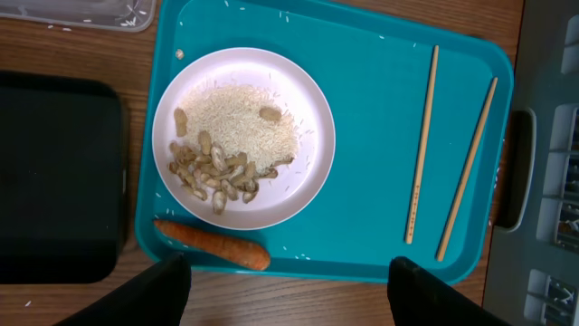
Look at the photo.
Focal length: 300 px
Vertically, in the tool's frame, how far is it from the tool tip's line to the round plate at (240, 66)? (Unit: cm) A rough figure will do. 3 cm up
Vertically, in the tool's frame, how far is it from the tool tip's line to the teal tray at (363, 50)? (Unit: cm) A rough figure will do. 4 cm up
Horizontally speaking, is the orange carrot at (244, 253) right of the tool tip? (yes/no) no
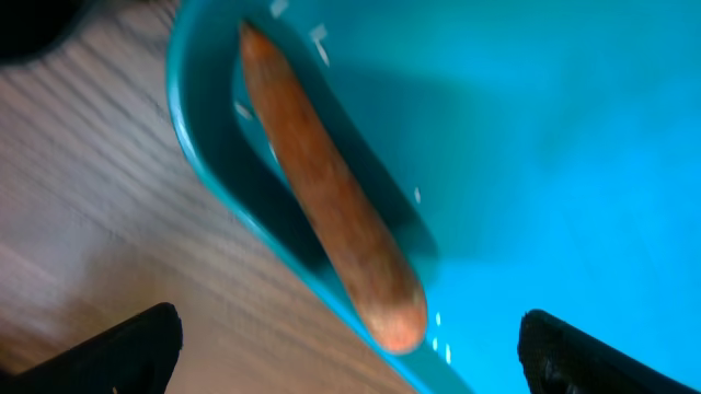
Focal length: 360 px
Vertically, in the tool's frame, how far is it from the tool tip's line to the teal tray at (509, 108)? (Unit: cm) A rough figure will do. 5 cm up
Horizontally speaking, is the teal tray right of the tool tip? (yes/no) yes
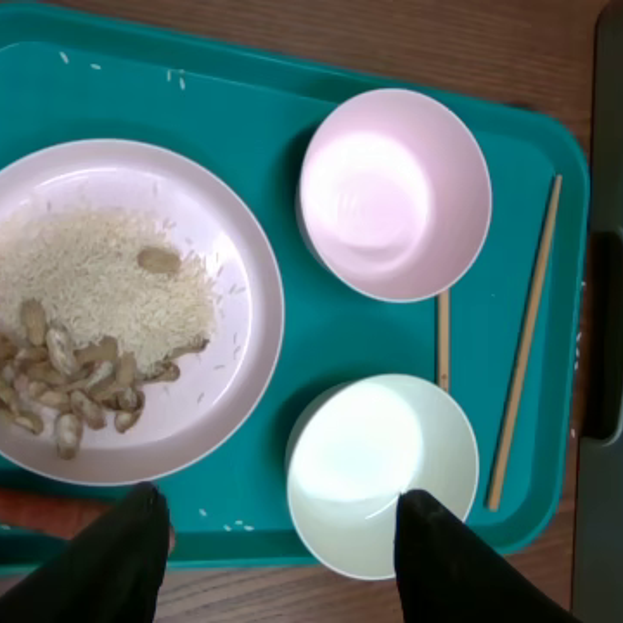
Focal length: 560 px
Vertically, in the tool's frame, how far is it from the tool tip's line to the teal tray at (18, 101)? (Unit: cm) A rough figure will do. 4 cm up
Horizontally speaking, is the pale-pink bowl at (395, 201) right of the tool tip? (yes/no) yes
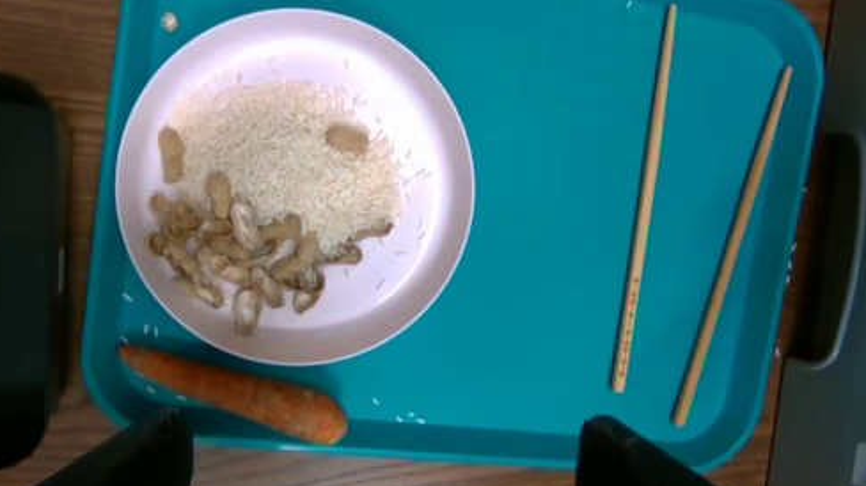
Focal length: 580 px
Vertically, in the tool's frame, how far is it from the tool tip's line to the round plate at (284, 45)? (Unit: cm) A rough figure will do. 3 cm up
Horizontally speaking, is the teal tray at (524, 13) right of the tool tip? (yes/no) yes
